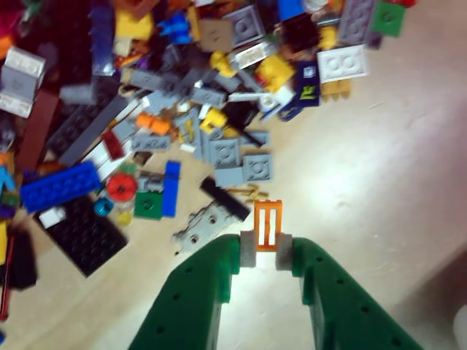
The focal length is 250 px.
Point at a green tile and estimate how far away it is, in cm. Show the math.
Pixel: (388, 17)
Opposite edges: (373, 15), (402, 21)
Apparent size = √((402 - 373)² + (21 - 15)²) = 30 px
Physical size ≈ 1.9 cm
Distance = focal length × physical size / apparent size = 250 × 1.9 / 30 = 15.8 cm
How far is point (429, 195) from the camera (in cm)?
18.7
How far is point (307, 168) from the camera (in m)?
0.189
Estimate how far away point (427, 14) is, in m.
0.163
